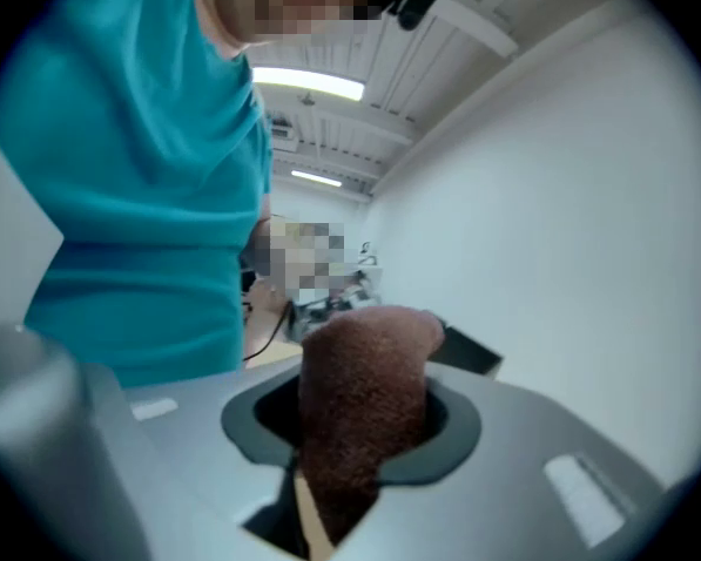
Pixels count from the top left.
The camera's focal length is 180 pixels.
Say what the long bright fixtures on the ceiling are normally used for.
They are normally used to light the room.
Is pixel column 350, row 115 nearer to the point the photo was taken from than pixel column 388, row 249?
Yep
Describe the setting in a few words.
A white-walled indoor room
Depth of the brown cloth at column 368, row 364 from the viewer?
About 6cm
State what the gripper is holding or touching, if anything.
It appears to be holding a brown, fuzzy object that looks like cloth or a soft toy.
